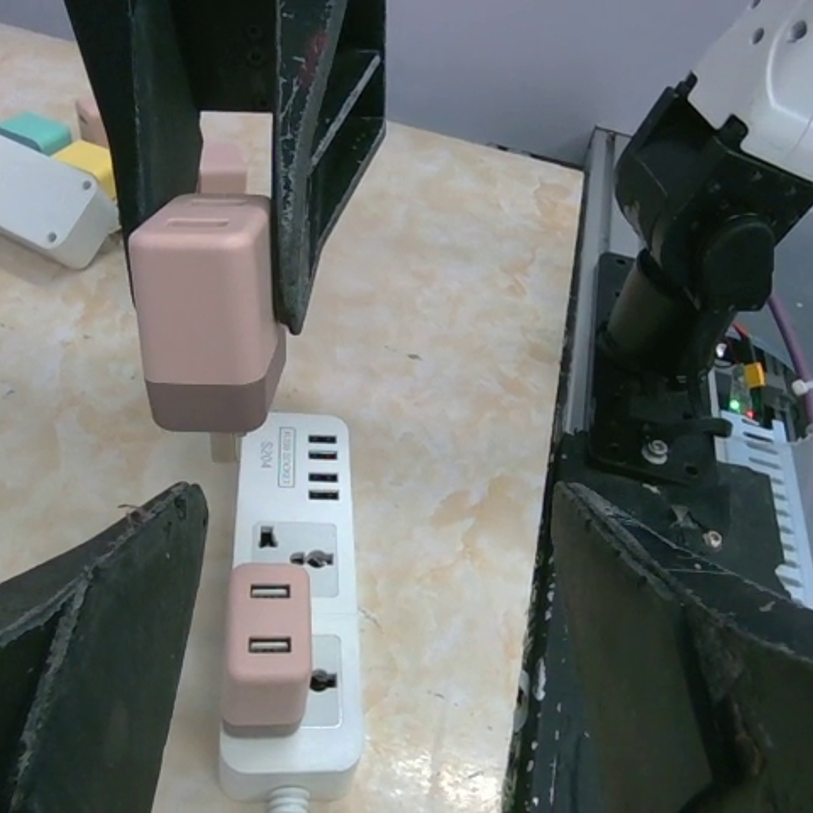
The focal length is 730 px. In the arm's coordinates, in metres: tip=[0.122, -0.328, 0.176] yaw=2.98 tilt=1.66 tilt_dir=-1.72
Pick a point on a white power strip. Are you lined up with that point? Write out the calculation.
White power strip: at (38, 199)
Spot straight below the gripper: (332, 748)
Error right in the image: about -0.183 m
Error up in the image: about 0.286 m
Image right, in the arm's axes = (cos(yaw), sin(yaw)) = (cos(2.98), sin(2.98)) = (-0.987, 0.161)
Image up, in the arm's axes = (-sin(yaw), cos(yaw)) = (-0.161, -0.987)
Move = error right * image right + error up * image up = -0.183 * (-0.987, 0.161) + 0.286 * (-0.161, -0.987) = (0.135, -0.312) m
Goal = tip + move = (0.122, -0.328) + (0.135, -0.312) = (0.257, -0.640) m
Distance to move = sqrt(0.135^2 + (-0.312)^2) = 0.340 m
Lined up (within 0.02 m)? 0.340 >= 0.02, so no
